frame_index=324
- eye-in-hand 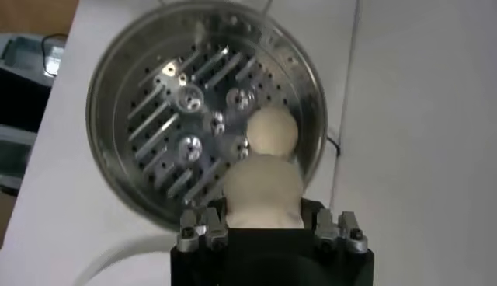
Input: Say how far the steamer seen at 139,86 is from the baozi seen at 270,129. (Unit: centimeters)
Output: 20.0cm.
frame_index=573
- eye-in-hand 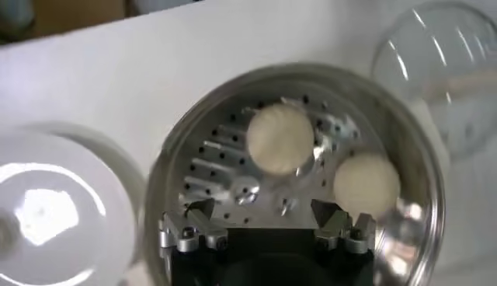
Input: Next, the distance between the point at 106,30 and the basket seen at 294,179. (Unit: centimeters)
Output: 37.7cm.
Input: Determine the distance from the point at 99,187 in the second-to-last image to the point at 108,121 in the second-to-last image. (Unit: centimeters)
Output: 20.4cm.
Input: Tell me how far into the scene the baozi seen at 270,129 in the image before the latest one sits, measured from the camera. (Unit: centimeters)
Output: 35.4cm.
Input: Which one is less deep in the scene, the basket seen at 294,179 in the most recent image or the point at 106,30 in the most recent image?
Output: The basket seen at 294,179 in the most recent image.
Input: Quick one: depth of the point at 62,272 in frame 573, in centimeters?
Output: 43.2cm.
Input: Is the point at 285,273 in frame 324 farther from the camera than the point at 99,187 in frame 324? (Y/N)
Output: N.
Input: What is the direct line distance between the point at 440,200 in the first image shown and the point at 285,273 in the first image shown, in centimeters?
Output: 66.0cm.
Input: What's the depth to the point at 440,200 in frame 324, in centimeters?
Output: 61.0cm.
